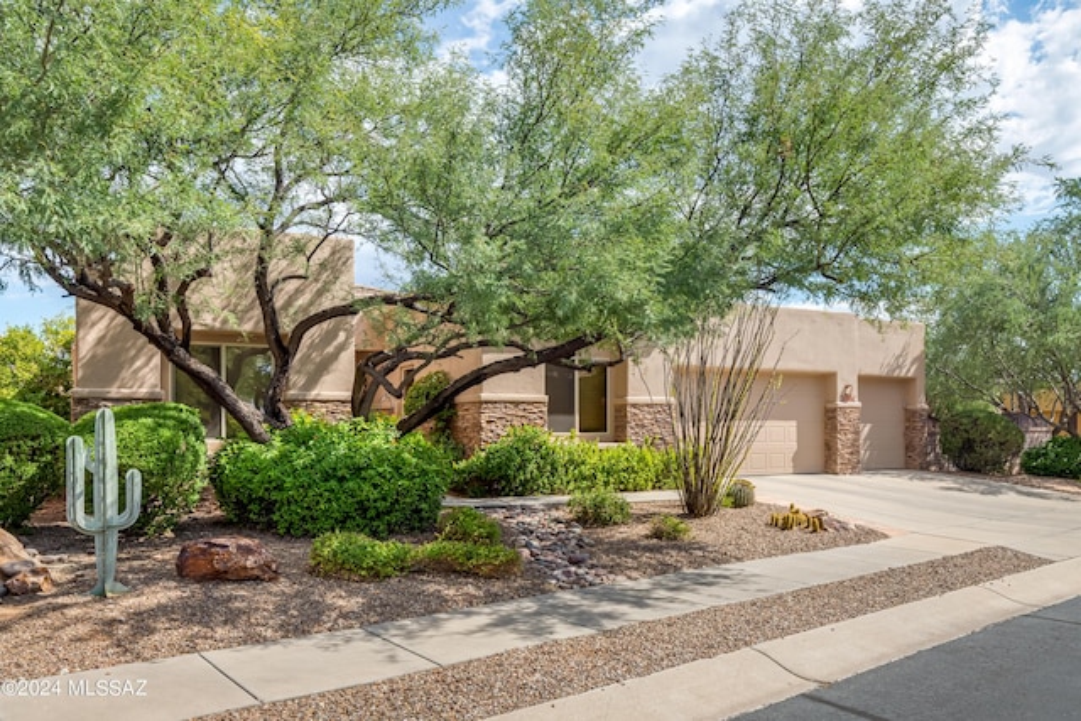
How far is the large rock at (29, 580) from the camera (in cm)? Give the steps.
Endpoints: (0, 582), (53, 582)
Real span ~ 42.7 cm
Apparent span = 53 - 0 = 53 px
Focal length ~ 880 px
Depth = focal length * real span / apparent span = 880 * 42.7 / 53 = 709.0 cm
